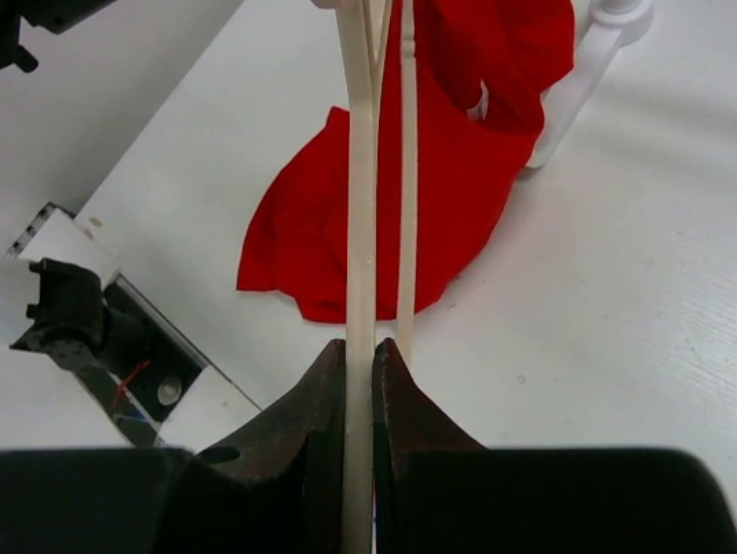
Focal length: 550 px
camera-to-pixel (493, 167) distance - 0.414 m
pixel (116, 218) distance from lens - 0.727 m
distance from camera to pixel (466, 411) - 0.447 m
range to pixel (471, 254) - 0.453 m
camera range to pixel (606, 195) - 0.464 m
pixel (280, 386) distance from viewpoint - 0.529 m
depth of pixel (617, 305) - 0.428 m
